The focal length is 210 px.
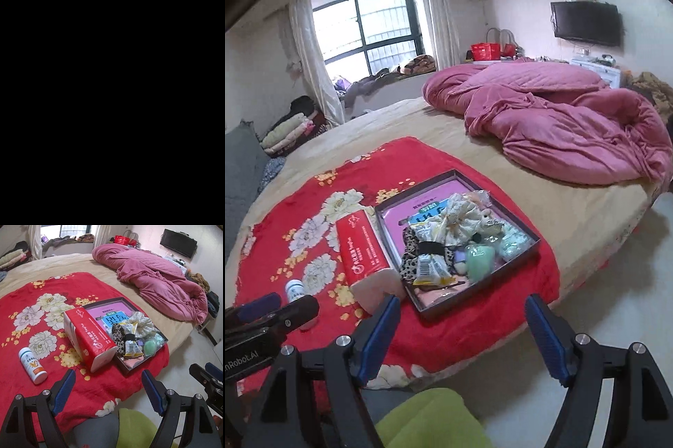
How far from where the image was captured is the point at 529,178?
51.2 centimetres

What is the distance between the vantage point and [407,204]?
19.95 inches

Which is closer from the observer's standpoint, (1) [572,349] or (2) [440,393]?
(1) [572,349]

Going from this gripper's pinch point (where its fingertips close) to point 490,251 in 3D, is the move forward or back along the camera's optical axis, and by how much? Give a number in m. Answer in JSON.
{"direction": "forward", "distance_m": 0.177}

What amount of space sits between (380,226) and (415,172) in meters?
0.250

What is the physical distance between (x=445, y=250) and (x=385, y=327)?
24.2cm

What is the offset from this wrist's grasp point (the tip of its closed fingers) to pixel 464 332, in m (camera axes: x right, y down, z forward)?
(0.011, 0.115, 0.159)

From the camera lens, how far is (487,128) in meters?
0.669

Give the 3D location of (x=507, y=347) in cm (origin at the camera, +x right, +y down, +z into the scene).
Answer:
(20.4, 43.8, 64.3)

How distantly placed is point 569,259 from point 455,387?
22.88 inches

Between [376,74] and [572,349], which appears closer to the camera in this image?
[572,349]

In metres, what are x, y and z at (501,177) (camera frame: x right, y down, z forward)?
(0.135, -0.121, 0.528)

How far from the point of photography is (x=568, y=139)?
47.4 centimetres

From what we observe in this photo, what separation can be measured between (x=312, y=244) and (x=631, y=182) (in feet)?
3.068

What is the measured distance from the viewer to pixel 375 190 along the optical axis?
0.602 metres

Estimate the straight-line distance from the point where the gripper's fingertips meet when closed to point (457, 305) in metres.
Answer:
0.195

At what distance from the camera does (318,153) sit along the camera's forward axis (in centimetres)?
113.3

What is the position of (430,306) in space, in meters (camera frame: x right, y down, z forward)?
(-0.027, 0.113, 0.277)

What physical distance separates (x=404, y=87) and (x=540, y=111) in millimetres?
2803

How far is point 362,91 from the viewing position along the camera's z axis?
2.325m

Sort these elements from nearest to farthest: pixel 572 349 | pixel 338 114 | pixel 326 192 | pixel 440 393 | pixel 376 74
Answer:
pixel 572 349, pixel 440 393, pixel 326 192, pixel 338 114, pixel 376 74

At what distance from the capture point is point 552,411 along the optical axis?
432mm

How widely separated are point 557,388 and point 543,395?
5.7 centimetres

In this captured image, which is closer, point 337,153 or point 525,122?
point 525,122

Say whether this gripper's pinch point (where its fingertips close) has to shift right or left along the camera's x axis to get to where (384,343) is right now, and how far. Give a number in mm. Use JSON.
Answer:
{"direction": "left", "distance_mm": 43}

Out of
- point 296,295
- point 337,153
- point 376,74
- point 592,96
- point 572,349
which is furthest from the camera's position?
point 376,74

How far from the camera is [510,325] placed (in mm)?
295
